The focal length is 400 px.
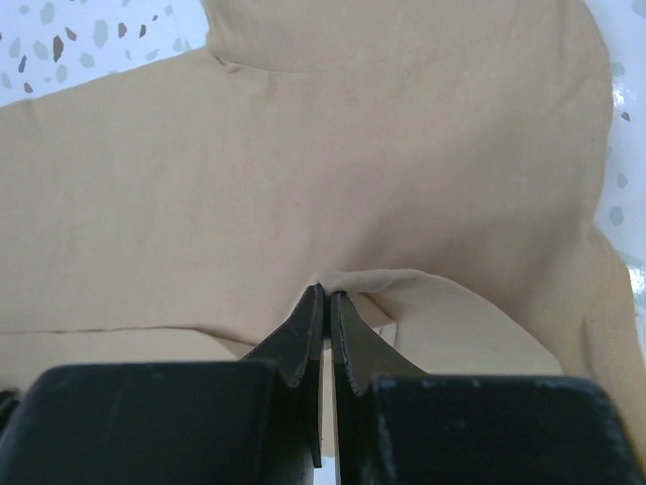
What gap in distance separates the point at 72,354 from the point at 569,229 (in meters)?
0.466

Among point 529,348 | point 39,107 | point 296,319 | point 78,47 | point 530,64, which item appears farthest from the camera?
point 39,107

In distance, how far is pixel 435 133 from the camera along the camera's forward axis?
9.85 inches

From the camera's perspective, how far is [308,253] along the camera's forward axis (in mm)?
296

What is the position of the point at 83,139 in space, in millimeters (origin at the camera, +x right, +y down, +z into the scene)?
(-216, -95, 343)

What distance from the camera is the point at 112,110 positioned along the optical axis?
32.6 cm

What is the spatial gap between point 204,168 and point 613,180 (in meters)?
0.275

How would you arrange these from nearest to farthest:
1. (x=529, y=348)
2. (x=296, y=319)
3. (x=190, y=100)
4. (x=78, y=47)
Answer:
(x=296, y=319) → (x=529, y=348) → (x=190, y=100) → (x=78, y=47)

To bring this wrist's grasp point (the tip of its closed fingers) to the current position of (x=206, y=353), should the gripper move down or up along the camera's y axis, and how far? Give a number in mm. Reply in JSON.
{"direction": "down", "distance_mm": 74}

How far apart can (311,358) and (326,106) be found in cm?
22.0

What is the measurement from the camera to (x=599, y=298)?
0.789ft

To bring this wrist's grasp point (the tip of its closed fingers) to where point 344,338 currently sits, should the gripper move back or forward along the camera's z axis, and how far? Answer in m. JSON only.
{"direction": "back", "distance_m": 0.056}

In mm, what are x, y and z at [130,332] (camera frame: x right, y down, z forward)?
(-191, 80, 375)

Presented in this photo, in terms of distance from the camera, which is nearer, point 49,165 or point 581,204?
point 581,204

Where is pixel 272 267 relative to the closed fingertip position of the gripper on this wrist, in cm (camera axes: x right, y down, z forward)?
(-4.5, -0.4, 16.0)

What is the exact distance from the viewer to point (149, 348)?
14.63 inches

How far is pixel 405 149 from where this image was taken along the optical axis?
0.847 feet

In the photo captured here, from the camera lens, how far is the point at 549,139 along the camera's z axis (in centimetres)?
23.1

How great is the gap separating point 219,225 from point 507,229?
0.211m

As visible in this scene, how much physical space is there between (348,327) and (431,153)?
0.182m

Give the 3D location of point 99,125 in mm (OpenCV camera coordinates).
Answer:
(-197, -104, 334)

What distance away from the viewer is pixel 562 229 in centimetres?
23.9

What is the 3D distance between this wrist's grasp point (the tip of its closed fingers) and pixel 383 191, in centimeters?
13.7

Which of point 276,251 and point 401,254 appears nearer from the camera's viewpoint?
point 401,254

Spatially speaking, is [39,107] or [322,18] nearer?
[322,18]

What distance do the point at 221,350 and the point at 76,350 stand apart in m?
0.182

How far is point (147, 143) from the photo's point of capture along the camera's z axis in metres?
0.322
